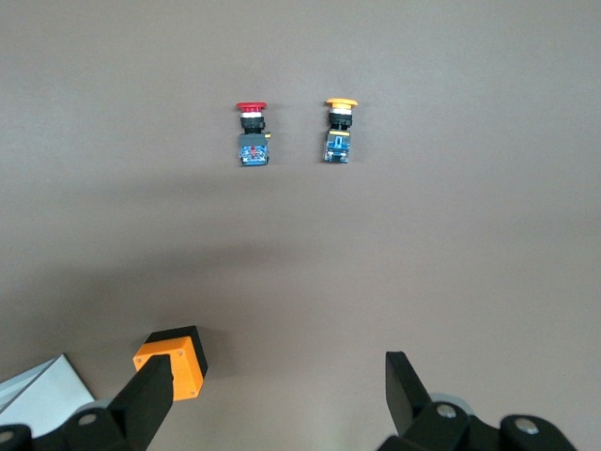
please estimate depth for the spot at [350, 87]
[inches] 18.3 in
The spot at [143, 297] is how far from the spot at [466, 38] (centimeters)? 56.0 cm
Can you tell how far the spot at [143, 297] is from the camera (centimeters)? 53.0 cm
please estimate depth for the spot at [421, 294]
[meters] 0.536 m
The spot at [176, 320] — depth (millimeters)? 540 mm
